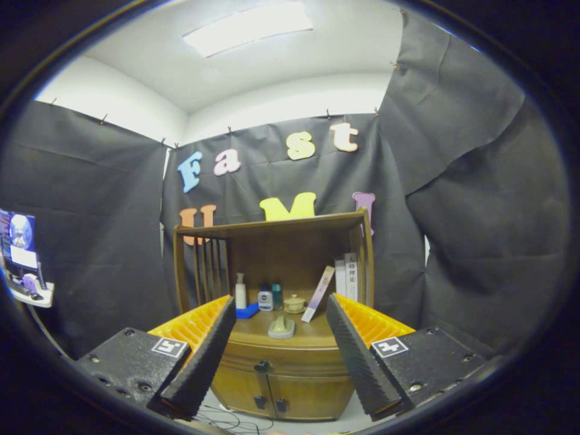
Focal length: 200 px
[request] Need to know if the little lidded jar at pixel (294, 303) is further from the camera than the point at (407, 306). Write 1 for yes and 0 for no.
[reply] 0
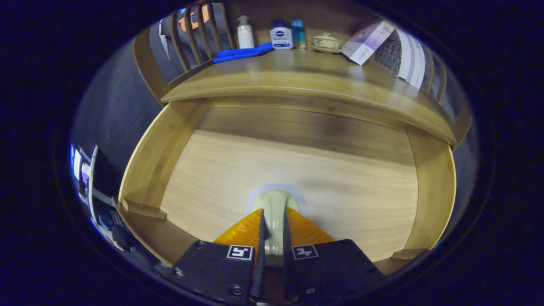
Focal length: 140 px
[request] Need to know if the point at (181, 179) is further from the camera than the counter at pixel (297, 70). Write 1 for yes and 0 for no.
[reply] 1
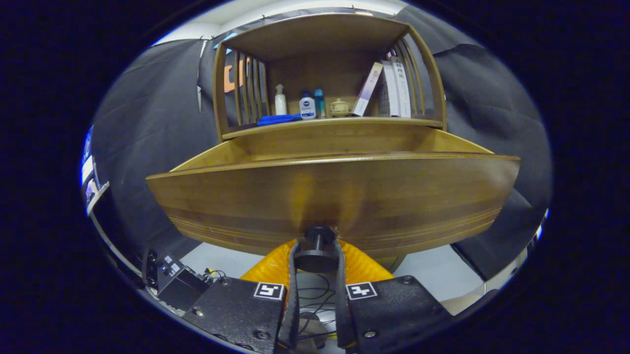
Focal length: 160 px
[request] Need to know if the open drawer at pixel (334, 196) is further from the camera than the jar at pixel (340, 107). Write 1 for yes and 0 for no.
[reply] 0
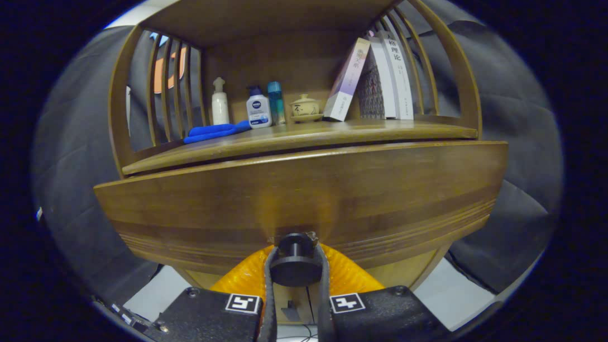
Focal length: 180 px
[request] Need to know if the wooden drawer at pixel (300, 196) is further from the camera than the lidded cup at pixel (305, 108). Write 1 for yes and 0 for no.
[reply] 0
